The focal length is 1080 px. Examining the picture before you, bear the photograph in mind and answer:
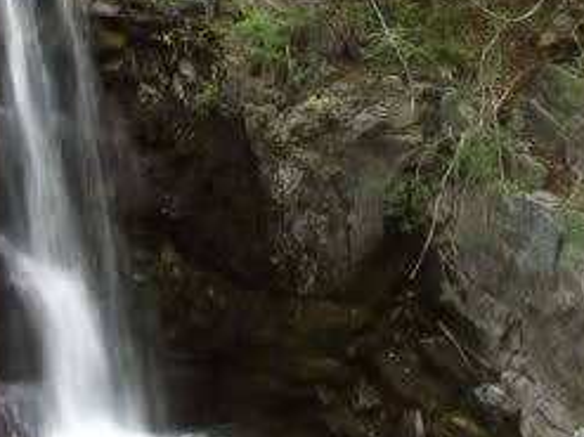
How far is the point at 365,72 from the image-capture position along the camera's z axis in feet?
31.5

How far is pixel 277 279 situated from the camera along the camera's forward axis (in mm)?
9769

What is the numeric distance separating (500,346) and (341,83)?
8.66 feet

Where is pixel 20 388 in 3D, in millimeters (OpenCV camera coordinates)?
(-2241, 1398, 8967)

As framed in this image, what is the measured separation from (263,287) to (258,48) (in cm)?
218

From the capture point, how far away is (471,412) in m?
9.26

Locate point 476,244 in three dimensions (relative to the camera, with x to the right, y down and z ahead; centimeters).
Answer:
(153, 21, 906)

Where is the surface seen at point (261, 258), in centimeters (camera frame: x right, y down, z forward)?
(-28, 36, 978)

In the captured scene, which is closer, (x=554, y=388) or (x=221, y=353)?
(x=554, y=388)

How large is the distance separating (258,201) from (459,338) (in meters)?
2.11

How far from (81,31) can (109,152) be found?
117 cm

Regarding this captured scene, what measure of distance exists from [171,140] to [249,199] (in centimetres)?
96

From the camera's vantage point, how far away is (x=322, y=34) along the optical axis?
379 inches

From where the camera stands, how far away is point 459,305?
923 cm

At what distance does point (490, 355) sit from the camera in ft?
29.7

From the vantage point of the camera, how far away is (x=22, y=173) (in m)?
9.49

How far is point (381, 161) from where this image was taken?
9.42 meters

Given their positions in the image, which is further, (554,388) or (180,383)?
(180,383)

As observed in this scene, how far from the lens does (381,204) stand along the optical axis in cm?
938

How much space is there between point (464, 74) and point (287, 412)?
345 cm
